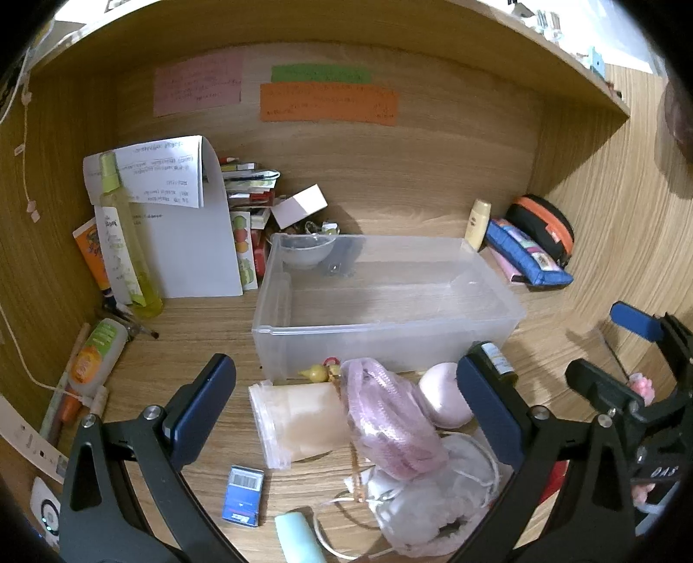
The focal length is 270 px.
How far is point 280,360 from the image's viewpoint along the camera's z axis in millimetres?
208

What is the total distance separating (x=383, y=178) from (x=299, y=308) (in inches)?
9.18

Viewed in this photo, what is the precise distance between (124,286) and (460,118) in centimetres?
55.4

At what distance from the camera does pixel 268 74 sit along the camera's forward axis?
10.66 inches

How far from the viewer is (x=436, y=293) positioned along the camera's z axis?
1.164ft

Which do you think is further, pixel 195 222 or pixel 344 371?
pixel 195 222

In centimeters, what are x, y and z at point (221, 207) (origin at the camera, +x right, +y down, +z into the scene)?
(-13.5, -8.1, 25.5)

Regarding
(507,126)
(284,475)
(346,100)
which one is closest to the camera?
(284,475)

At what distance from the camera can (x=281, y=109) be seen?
304 mm

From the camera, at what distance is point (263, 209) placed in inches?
12.17

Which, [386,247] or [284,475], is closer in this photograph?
[284,475]

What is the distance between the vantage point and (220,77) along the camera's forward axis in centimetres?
25.5

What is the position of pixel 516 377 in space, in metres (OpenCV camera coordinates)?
(0.151, 0.084, 0.193)

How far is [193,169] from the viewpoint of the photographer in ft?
0.62

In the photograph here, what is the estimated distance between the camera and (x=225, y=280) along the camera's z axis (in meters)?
0.31

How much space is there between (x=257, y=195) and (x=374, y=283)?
7.38 inches

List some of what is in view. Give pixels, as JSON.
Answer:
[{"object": "clear bin", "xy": [494, 328]}, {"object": "pink mesh pouch", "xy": [390, 425]}]

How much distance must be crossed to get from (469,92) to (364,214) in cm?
28.0
